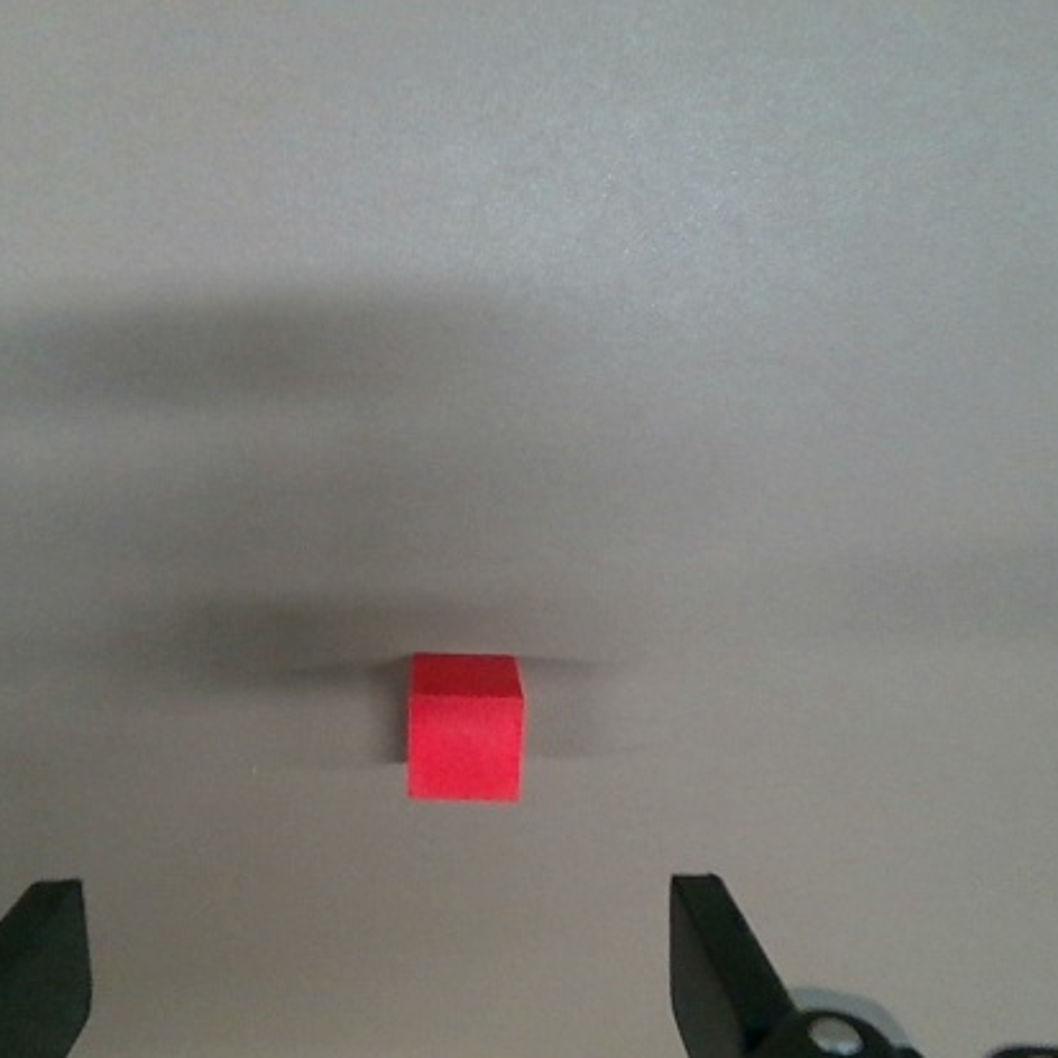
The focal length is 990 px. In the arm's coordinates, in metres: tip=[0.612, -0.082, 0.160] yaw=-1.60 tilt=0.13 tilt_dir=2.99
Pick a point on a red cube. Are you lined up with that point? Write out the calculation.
Red cube: pixel (466, 734)
Where the gripper would land: (414, 592)
Offset right in the picture ≈ 0.016 m
Offset up in the picture ≈ -0.036 m
Picture right, in the arm's axes = (cos(yaw), sin(yaw)) = (cos(-1.60), sin(-1.60)) = (-0.029, -1.000)
Picture up, in the arm's axes = (-sin(yaw), cos(yaw)) = (1.000, -0.029)
Move = offset right × picture right + offset up × picture up = 0.016 × (-0.029, -1.000) + (-0.036) × (1.000, -0.029) = (-0.036, -0.015) m
New position = tip + move = (0.612, -0.082) + (-0.036, -0.015) = (0.576, -0.097) m
Length of the move = √((-0.036)² + (-0.015)²) = 0.039 m
Lined up (within 0.02 m)? 0.039 ≥ 0.02, so no
